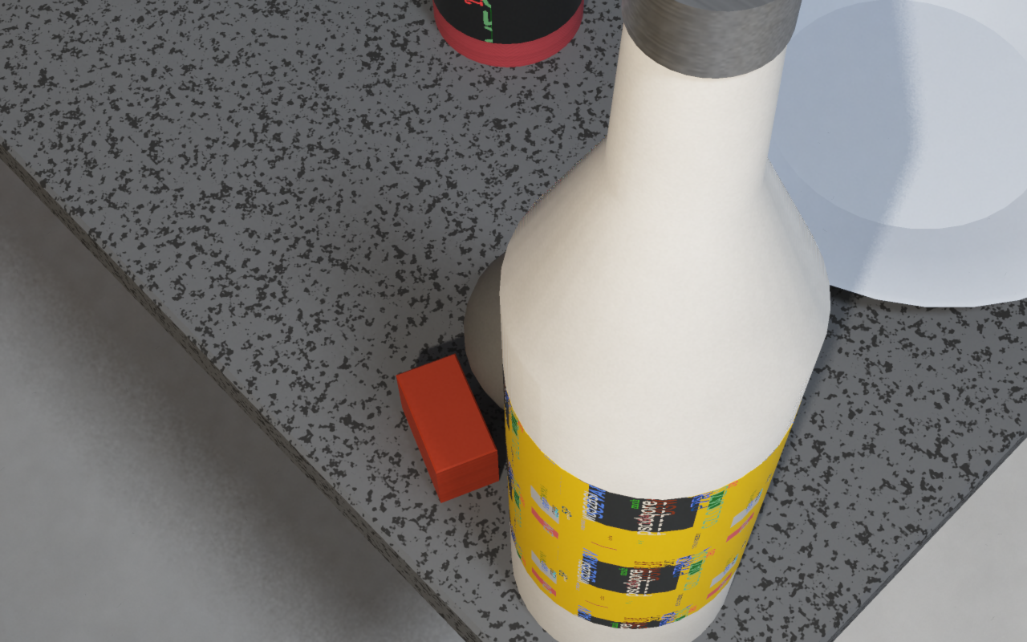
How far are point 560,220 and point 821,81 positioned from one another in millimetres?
311

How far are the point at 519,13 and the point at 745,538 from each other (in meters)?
0.243

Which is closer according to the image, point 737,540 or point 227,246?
point 737,540

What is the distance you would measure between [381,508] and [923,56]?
0.286 m

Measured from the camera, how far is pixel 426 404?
49.6 centimetres

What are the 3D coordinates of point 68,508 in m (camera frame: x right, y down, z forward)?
(-0.376, 0.158, 1.233)

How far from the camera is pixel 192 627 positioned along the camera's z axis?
3.881 ft

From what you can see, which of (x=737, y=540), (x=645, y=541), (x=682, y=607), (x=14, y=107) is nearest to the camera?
(x=645, y=541)

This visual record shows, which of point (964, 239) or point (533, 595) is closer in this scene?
point (533, 595)

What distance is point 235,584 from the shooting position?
3.935 ft

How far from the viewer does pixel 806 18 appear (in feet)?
1.974

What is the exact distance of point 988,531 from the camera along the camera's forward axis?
1212 millimetres

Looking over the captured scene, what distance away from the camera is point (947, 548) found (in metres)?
1.205

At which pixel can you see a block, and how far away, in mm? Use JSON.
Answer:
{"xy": [448, 428], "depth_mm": 492}

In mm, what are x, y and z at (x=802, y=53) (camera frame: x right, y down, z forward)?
(118, -109, 595)

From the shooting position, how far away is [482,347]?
484 millimetres

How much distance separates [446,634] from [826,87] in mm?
708

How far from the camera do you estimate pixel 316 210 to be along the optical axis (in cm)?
56.7
